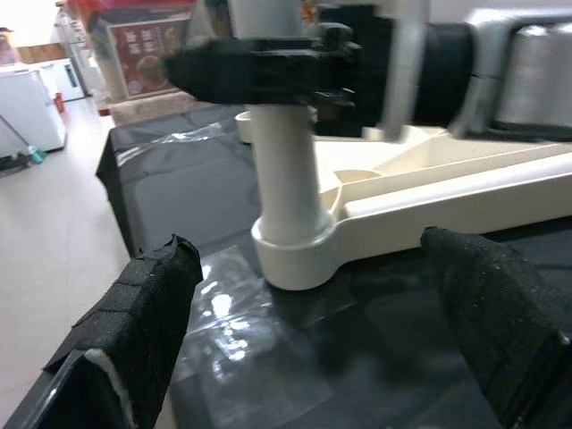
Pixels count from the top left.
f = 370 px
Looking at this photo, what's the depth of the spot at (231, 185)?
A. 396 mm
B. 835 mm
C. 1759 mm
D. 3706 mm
A.
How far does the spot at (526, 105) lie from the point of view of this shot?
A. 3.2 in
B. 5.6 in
B.
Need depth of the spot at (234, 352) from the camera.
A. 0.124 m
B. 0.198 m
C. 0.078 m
B.
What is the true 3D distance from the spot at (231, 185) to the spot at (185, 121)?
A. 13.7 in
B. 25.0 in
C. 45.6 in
A.
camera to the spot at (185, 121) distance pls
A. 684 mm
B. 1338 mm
A.
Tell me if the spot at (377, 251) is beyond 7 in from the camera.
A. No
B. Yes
B.
